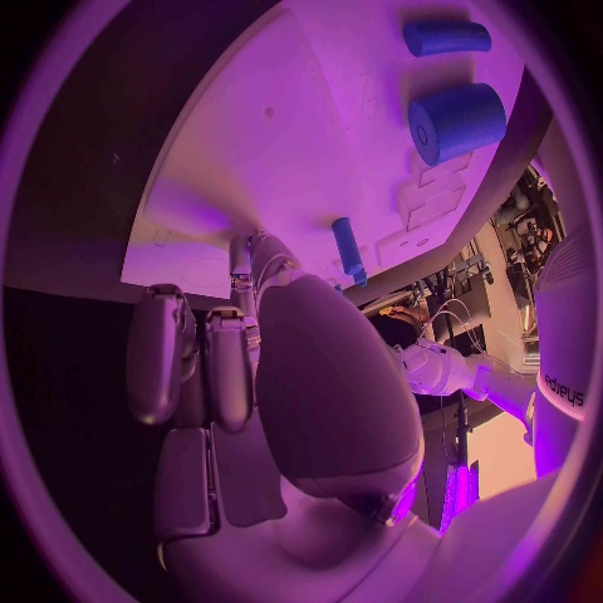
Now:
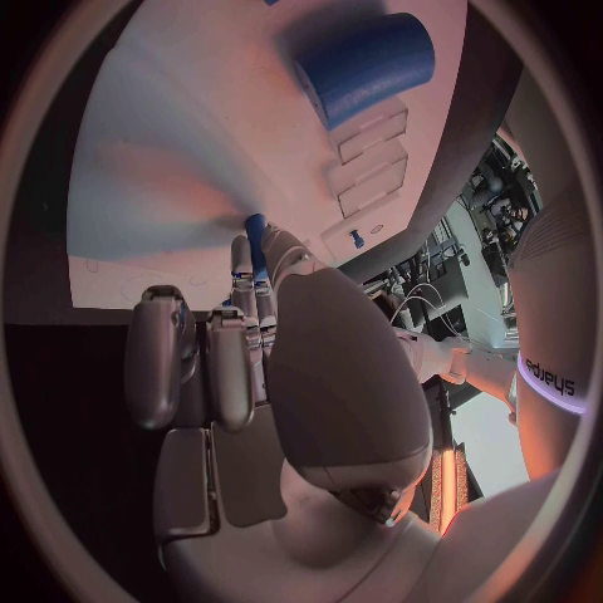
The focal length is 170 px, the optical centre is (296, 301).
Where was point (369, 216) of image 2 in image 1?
[421, 230]
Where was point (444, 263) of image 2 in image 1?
[469, 279]
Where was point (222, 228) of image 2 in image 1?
[306, 223]
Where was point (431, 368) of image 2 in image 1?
[456, 382]
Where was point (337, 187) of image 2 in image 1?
[409, 204]
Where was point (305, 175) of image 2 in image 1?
[386, 189]
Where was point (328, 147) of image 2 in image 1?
[408, 170]
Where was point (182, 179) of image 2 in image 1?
[292, 169]
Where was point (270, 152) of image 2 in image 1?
[368, 165]
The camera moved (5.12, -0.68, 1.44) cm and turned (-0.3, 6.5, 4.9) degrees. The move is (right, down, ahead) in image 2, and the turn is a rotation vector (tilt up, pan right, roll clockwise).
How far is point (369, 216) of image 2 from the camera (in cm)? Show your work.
Same point in image 1: (421, 230)
Lens distortion: too large to triangulate
Estimated depth ≈ 19.5 cm
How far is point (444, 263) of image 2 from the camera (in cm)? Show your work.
Same point in image 1: (469, 279)
Lens distortion: too large to triangulate
Estimated depth ≈ 120.3 cm
